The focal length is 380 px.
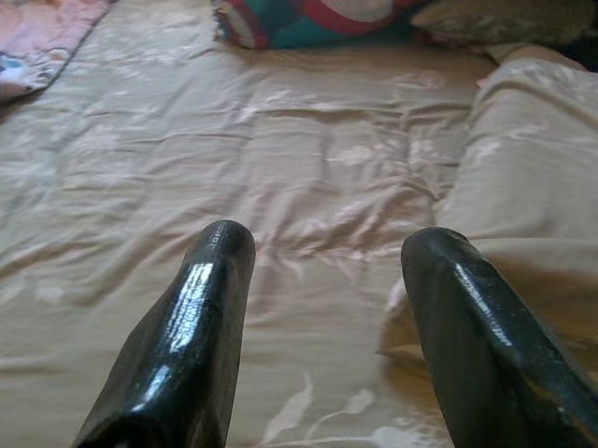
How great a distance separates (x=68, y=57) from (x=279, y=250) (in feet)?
2.363

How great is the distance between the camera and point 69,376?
0.348 meters

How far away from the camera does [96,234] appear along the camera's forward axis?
0.472m

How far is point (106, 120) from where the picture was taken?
2.170ft

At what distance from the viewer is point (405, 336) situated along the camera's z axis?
36.0cm

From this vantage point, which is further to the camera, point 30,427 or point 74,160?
point 74,160

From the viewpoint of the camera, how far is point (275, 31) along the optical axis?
84.7 cm

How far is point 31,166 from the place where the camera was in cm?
56.2

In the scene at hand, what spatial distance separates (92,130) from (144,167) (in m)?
0.155

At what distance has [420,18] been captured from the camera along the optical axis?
2.768ft

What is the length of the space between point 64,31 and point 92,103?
342mm

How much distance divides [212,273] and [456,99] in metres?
0.810

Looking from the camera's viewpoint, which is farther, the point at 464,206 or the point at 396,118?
the point at 396,118

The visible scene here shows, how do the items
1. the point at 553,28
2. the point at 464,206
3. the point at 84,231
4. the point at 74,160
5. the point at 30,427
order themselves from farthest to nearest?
the point at 553,28 → the point at 74,160 → the point at 84,231 → the point at 464,206 → the point at 30,427

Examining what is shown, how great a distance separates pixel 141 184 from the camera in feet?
1.793

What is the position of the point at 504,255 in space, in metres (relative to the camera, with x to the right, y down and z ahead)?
(0.174, 0.028, 0.329)

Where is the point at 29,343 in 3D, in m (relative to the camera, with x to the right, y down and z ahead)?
(-0.278, 0.119, 0.368)

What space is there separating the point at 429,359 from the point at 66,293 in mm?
439

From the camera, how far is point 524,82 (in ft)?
1.948

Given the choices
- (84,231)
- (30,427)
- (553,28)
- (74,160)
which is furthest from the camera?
(553,28)

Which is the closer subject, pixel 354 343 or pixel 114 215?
pixel 354 343

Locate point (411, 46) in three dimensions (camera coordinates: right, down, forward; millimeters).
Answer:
(260, -442, 923)

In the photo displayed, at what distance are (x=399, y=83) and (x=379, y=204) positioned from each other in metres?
0.400
